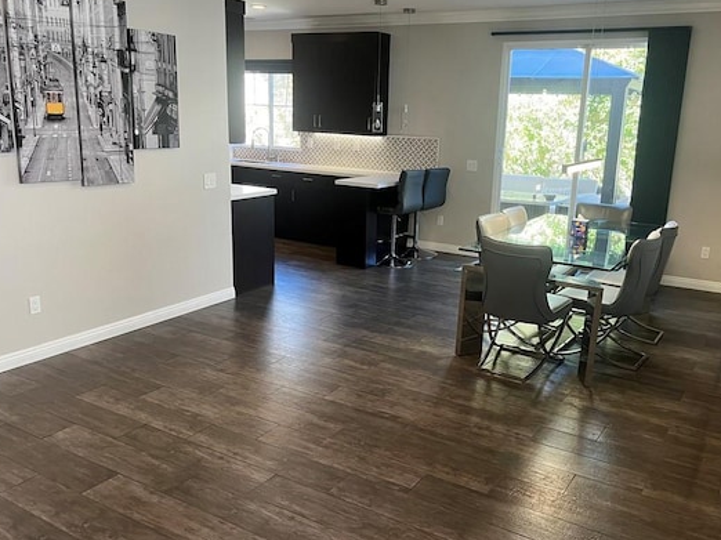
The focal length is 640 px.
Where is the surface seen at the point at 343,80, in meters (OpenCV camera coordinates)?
(-0.20, -2.22, 7.48)

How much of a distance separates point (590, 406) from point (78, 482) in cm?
268

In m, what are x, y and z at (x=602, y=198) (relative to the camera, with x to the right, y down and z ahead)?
(2.51, -0.74, 6.53)

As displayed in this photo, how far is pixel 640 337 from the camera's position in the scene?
4.75 meters

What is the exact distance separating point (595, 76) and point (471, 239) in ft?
7.12

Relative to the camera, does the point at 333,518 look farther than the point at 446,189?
No

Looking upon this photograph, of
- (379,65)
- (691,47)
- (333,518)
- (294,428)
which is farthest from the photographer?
(379,65)

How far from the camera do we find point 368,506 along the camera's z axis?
2655 millimetres

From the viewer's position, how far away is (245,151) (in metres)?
8.96

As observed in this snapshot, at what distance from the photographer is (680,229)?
6.15 m

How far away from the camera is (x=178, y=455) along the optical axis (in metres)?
3.03

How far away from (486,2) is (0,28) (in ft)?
14.1

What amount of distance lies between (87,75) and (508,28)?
4.39 m

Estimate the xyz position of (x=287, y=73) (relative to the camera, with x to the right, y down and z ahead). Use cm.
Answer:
(-93, -252, 822)

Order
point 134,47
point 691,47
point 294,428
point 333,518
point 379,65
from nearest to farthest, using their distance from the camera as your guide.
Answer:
point 333,518
point 294,428
point 134,47
point 691,47
point 379,65

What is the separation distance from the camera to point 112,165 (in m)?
4.32

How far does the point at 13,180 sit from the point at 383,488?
2.79 metres

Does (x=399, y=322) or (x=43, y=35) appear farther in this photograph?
(x=399, y=322)

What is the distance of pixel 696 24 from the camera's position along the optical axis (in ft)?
18.8

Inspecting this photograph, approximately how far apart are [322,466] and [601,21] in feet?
17.3

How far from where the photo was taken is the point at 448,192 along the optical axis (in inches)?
291

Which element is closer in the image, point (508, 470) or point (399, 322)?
point (508, 470)

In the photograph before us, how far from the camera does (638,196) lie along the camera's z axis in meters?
6.19
